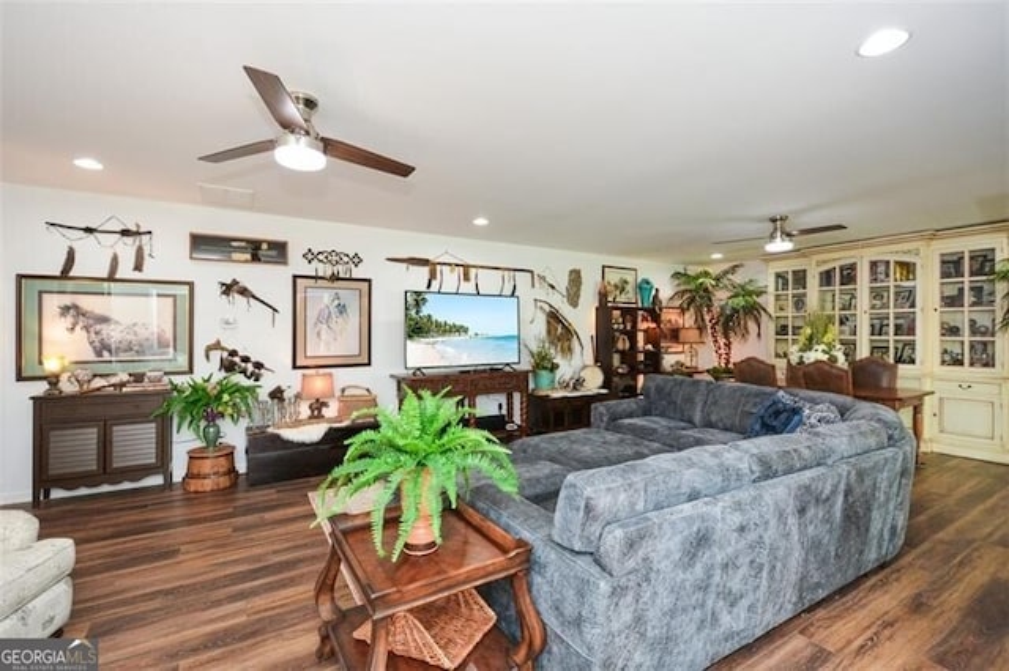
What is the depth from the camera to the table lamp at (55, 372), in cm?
352.0
